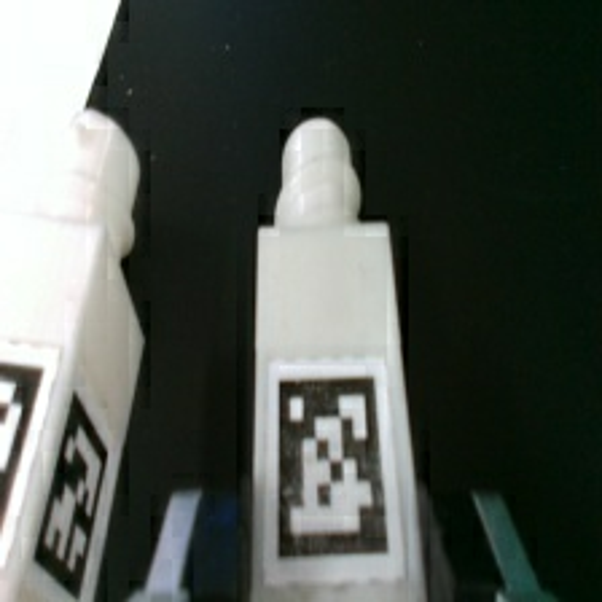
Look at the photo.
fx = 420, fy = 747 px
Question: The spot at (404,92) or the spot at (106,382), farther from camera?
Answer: The spot at (404,92)

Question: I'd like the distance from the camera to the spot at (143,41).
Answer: Approximately 16.3 centimeters

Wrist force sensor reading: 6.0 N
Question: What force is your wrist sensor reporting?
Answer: My wrist force sensor is reporting 6.0 N.

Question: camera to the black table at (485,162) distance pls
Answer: Approximately 14.7 centimeters

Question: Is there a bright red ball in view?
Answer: No, there is no red ball in view.

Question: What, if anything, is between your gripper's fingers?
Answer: A white piece with a square black-and-white marker

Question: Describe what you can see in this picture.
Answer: Two white blocky pieces with rounded, ridged tips and black-and-white square markers are seen against a black surface, with blurry gripper fingers at the bottom edge.

